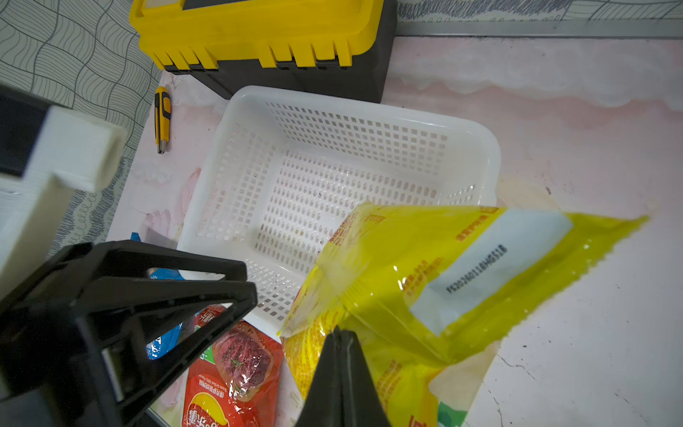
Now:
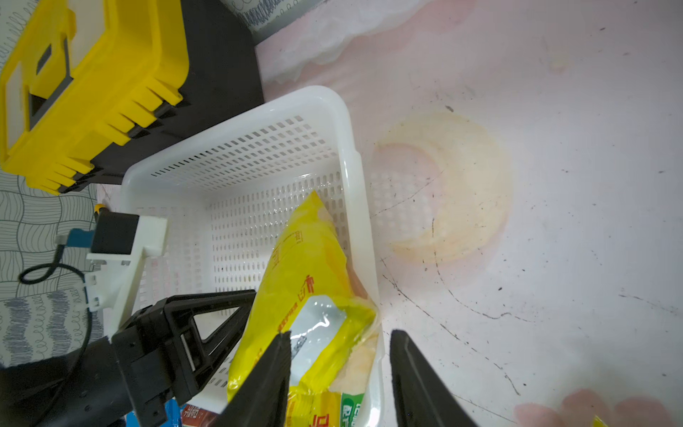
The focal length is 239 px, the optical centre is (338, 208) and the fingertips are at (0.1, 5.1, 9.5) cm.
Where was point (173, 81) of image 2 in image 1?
[355, 48]
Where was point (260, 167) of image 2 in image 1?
[365, 148]
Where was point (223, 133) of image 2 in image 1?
[368, 112]
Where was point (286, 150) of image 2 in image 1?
[402, 151]
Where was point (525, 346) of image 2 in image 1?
[525, 396]
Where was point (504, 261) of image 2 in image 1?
[537, 328]
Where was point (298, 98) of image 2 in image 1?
[459, 124]
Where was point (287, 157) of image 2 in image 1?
[396, 155]
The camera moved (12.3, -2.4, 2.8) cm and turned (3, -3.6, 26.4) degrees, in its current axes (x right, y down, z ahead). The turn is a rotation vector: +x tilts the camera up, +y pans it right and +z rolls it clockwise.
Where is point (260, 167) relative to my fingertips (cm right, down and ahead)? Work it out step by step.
Same point in image 1: (365, 148)
Lens distortion: small
Corrected for the turn = (365, 148) rotated by (-3, 3.6, -26.4) degrees = (353, 151)
Disparity in x = 353 - 260 = 93 px
Pixels from centre = 353 - 338 = 15 px
Depth = (focal length * move right - pixels from centre * move ahead) / disparity = (239 * 12.3 - 15 * 2.8) / 93 = (2939.7 - 42) / 93 = 2897.7 / 93 = 31.2 cm
Right of the camera ≈ -10.1 cm
Down from the camera ≈ -5.1 cm
From the fingertips = (right, down, depth) - fingertips = (-10.1, -5.1, 31.2) - (0.1, 5.1, 9.5) = (-10.2, -10.2, 21.7) cm
Would the fingertips close on that exact spot? no
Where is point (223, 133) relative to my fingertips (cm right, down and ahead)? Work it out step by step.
Same point in image 1: (368, 112)
Lens distortion: small
Corrected for the turn = (368, 112) rotated by (-3, 3.6, -26.4) degrees = (340, 119)
Disparity in x = 340 - 223 = 117 px
Pixels from centre = 340 - 338 = 2 px
Depth = (focal length * move right - pixels from centre * move ahead) / disparity = (239 * 12.3 - 2 * 2.8) / 117 = (2939.7 - 5.6) / 117 = 2934.1 / 117 = 25.1 cm
Right of the camera ≈ -12.0 cm
Down from the camera ≈ -7.3 cm
From the fingertips = (right, down, depth) - fingertips = (-12.0, -7.3, 25.1) - (0.1, 5.1, 9.5) = (-12.1, -12.4, 15.6) cm
Would the fingertips close on that exact spot? no
